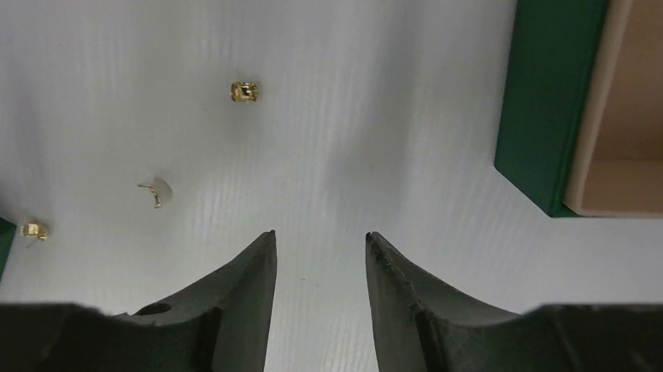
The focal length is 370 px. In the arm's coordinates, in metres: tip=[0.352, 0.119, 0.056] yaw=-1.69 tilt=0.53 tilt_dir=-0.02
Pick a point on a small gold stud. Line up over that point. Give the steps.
Small gold stud: pixel (243, 90)
Where the gripper would land: (326, 197)
Offset right in the image ~ -0.038 m
Offset up in the image ~ 0.055 m
Image right, in the arm's axes = (cos(yaw), sin(yaw)) = (cos(-1.69), sin(-1.69)) = (-0.119, -0.993)
Image up, in the arm's axes = (-sin(yaw), cos(yaw)) = (0.993, -0.119)
Move = offset right * image right + offset up * image up = -0.038 * (-0.119, -0.993) + 0.055 * (0.993, -0.119) = (0.059, 0.031) m
Goal = tip + move = (0.352, 0.119) + (0.059, 0.031) = (0.411, 0.150) m
Distance to move = sqrt(0.059**2 + 0.031**2) = 0.067 m
Lined up already (within 0.02 m)? 0.067 >= 0.02, so no
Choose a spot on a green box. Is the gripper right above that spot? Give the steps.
Green box: pixel (560, 16)
Where the gripper would land: (326, 197)
Offset right in the image ~ 0.080 m
Offset up in the image ~ 0.081 m
Image right, in the arm's axes = (cos(yaw), sin(yaw)) = (cos(-1.69), sin(-1.69)) = (-0.119, -0.993)
Image up, in the arm's axes = (-sin(yaw), cos(yaw)) = (0.993, -0.119)
Move = offset right * image right + offset up * image up = 0.080 * (-0.119, -0.993) + 0.081 * (0.993, -0.119) = (0.071, -0.089) m
Goal = tip + move = (0.352, 0.119) + (0.071, -0.089) = (0.423, 0.030) m
Distance to move = sqrt(0.071**2 + (-0.089)**2) = 0.114 m
Lined up (within 0.02 m)? 0.114 >= 0.02, so no
